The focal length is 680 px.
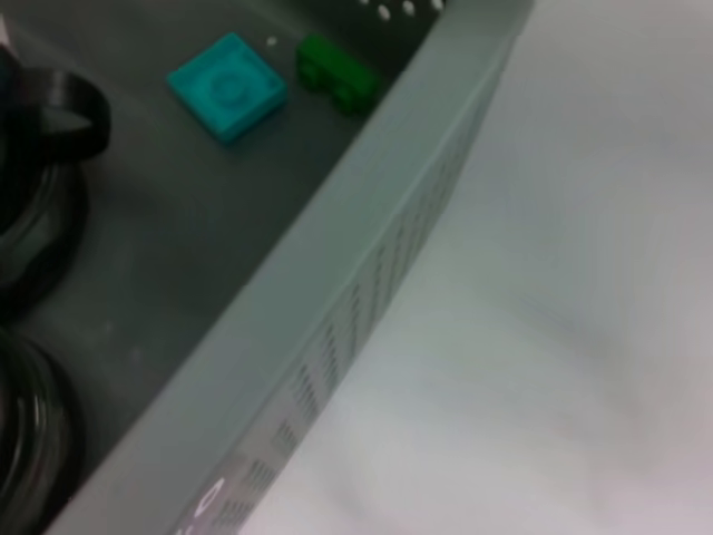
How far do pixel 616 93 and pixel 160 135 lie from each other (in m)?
0.178

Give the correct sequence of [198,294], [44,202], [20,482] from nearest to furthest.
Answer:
[20,482]
[44,202]
[198,294]

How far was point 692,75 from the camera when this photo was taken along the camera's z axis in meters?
0.272

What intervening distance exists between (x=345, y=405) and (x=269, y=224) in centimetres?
7.0

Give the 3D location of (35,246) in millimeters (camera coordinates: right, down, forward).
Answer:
(-97, -8, 210)

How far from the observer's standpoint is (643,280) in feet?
0.802

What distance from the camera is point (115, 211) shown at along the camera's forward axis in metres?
0.248

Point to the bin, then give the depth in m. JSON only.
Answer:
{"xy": [368, 190], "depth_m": 0.085}

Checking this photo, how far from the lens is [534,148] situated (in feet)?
0.855

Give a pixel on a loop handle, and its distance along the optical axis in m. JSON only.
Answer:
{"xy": [74, 112], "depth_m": 0.168}

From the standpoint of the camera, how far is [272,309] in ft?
0.261

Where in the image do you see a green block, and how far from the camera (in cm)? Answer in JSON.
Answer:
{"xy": [335, 73], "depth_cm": 25.3}

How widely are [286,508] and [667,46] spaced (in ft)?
0.757

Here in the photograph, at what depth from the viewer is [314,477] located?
22.2 cm

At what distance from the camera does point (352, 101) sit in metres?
0.257

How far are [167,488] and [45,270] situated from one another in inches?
6.78

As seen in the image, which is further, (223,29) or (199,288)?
(223,29)

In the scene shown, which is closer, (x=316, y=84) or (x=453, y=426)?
(x=453, y=426)

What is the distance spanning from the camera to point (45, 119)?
0.621 ft

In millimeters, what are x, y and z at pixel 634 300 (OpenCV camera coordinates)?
(101, 10, 242)

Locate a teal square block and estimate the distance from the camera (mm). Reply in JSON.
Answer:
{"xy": [228, 85], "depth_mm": 257}
